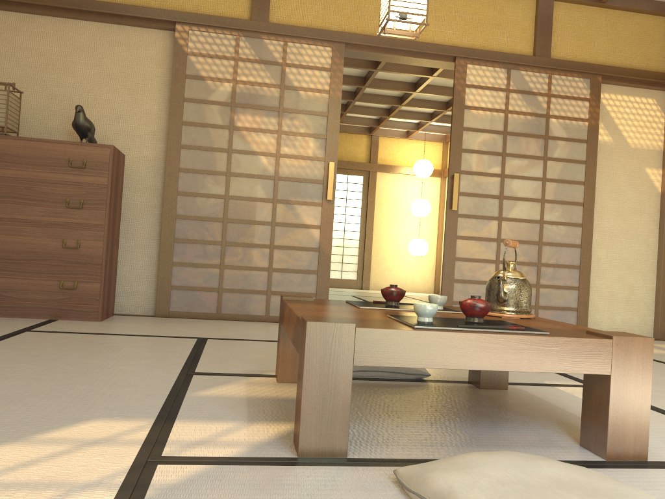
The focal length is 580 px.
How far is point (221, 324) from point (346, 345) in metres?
2.77

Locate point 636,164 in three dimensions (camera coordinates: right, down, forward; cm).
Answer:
(271, -76, 513)

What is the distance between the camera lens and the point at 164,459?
1.41 m

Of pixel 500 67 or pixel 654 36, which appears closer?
pixel 500 67

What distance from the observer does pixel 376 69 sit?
7.14 metres

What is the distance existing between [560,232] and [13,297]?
4.21 meters

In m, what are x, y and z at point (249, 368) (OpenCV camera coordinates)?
(-0.38, 0.54, 2.59)

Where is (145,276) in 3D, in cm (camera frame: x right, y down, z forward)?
(-145, 21, 447)

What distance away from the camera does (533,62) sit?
193 inches

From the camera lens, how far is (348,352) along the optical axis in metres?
1.50

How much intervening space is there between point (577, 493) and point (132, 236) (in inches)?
155

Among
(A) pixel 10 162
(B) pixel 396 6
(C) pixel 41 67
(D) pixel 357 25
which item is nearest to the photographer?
(B) pixel 396 6

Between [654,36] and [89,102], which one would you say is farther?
[654,36]

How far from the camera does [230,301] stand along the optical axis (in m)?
4.47

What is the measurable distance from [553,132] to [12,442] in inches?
182

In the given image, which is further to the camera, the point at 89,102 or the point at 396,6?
the point at 89,102

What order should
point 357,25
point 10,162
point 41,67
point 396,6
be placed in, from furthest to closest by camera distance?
point 357,25, point 41,67, point 10,162, point 396,6

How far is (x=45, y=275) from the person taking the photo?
380cm

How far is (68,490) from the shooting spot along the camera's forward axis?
1194mm

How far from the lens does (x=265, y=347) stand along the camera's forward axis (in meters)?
3.23

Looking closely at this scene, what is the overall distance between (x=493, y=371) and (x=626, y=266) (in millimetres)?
3268

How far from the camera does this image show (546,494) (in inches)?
44.4

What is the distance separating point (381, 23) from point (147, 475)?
8.95ft
